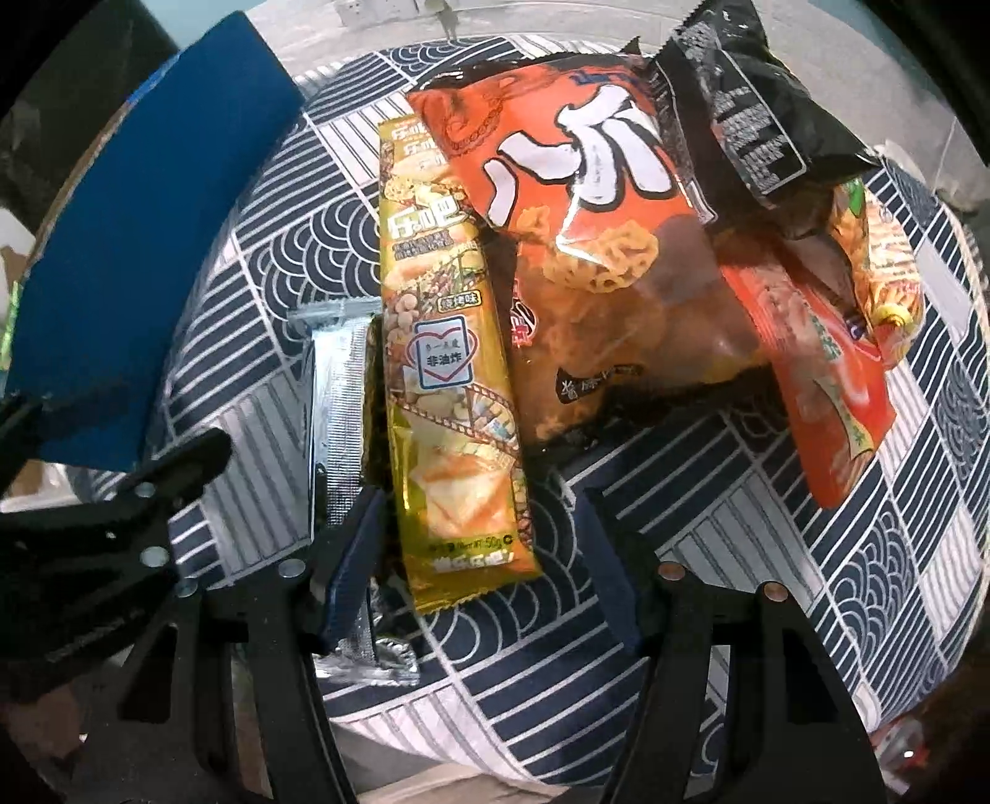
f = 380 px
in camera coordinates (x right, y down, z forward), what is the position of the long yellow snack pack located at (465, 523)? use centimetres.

(-0.4, 3.7, 11.1)

